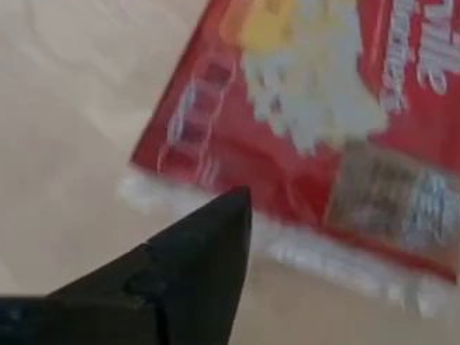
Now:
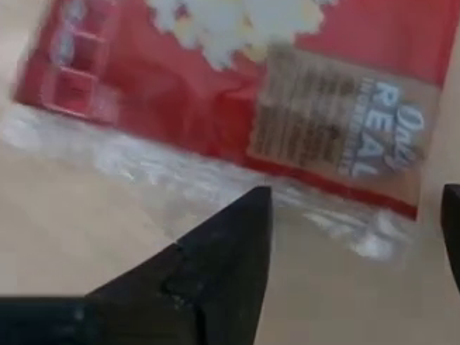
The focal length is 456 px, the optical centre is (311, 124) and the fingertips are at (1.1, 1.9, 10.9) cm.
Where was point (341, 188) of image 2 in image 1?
[395, 255]
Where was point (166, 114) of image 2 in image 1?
[257, 186]
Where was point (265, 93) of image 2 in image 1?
[340, 175]
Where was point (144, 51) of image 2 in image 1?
[242, 134]
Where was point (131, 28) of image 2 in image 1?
[233, 116]
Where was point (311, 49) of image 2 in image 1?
[378, 145]
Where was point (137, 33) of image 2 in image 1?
[238, 119]
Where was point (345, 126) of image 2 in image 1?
[402, 205]
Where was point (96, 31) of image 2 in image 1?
[205, 115]
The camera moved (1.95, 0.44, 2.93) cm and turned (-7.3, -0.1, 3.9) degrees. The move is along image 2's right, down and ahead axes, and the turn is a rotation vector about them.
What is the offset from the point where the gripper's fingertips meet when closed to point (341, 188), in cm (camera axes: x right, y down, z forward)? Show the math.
In image 1: (395, 255)
Lens distortion: small
Without the rotation = (395, 255) rotated by (7.3, 0.1, -3.9) degrees = (400, 188)
Disparity in x = 400 - 341 = 59 px
Pixels from centre = 400 - 311 = 89 px
Depth = (focal length * move right - pixels from centre * move ahead) / disparity = (456 * 1.95 - 89 * 2.93) / 59 = (889.2 - 260.77) / 59 = 628.43 / 59 = 10.7 cm
Right of the camera = (x - centre x) * depth / focal length = (341 - 311) * 10.7 / 456 = 0.7 cm
Down from the camera = (y - centre y) * depth / focal length = (188 - 124) * 10.7 / 456 = 1.5 cm
Offset = (right, down, depth) - fingertips = (0.7, 1.5, 10.7) - (1.1, 1.9, 10.9) = (-0.4, -0.4, -0.2) cm
If I closed now, would that point be between the fingertips? yes
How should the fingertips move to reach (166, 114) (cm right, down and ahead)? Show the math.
In image 1: (257, 186)
Lens distortion: small
Without the rotation = (257, 186) rotated by (7.3, 0.1, -3.9) degrees = (261, 131)
Disparity in x = 261 - 166 = 95 px
Pixels from centre = 261 - 311 = -50 px
Depth = (focal length * move right - pixels from centre * move ahead) / disparity = (456 * 1.95 - (-50) * 2.93) / 95 = (889.2 - (-146.5)) / 95 = 1035.7 / 95 = 10.9 cm
Right of the camera = (x - centre x) * depth / focal length = (166 - 311) * 10.9 / 456 = -3.5 cm
Down from the camera = (y - centre y) * depth / focal length = (114 - 124) * 10.9 / 456 = -0.2 cm
Offset = (right, down, depth) - fingertips = (-3.5, -0.2, 10.9) - (1.1, 1.9, 10.9) = (-4.6, -2.1, 0.0) cm
If I closed now, would that point be between the fingertips? no
